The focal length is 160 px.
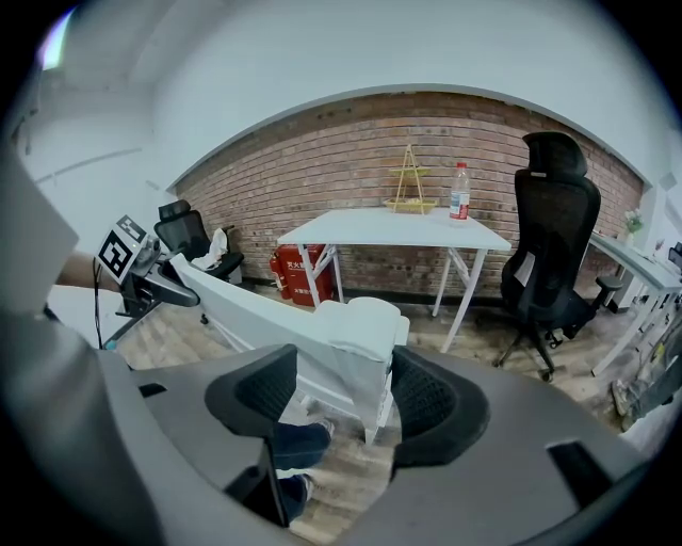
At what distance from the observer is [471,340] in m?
0.844

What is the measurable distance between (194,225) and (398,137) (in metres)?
1.966

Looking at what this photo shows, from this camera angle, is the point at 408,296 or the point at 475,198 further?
the point at 408,296

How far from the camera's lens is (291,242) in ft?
1.904

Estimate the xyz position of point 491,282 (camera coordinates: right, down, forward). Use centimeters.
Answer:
(111.0, 10.3, 94.5)

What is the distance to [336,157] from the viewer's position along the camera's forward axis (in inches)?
35.60

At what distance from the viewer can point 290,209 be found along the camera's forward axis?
1.182 meters

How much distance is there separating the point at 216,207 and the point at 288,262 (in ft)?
3.760

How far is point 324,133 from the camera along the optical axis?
84.5cm

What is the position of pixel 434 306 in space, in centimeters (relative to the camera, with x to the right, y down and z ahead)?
(66.4, 27.7, 105.9)

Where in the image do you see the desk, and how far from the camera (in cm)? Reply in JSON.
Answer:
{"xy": [394, 223], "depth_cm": 61.0}

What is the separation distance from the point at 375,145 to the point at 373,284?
974mm

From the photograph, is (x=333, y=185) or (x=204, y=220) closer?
(x=333, y=185)

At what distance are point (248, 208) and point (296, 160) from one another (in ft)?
2.133

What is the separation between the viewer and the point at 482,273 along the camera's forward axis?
94.9 cm

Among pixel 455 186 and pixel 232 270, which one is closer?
pixel 455 186

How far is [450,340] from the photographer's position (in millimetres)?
721

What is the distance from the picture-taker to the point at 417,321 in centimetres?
107.7
